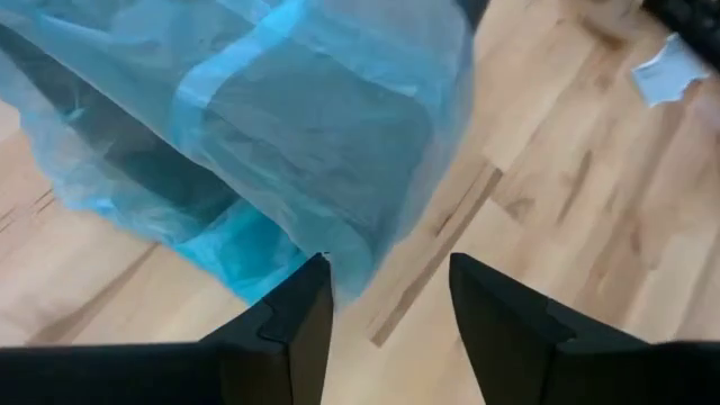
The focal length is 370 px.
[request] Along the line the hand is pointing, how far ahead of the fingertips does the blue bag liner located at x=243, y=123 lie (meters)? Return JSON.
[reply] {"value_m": 0.010}
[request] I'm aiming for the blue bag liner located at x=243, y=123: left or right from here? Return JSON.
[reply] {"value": "left"}
